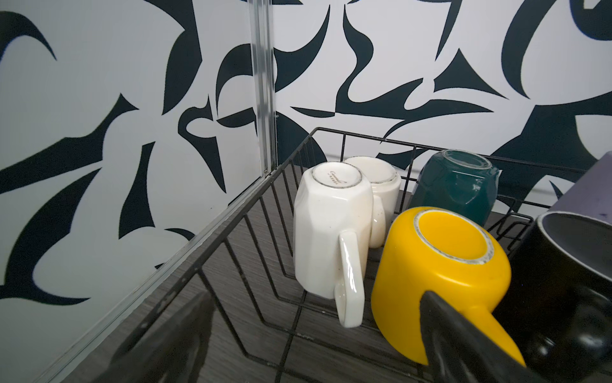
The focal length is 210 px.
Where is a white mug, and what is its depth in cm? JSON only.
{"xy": [338, 213], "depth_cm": 14.5}
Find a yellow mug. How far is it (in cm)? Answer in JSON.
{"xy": [443, 256], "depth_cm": 13.5}
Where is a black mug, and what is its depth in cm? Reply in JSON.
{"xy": [553, 311], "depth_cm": 14.8}
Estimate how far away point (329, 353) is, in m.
0.188
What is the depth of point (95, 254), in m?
0.242
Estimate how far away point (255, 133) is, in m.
0.480
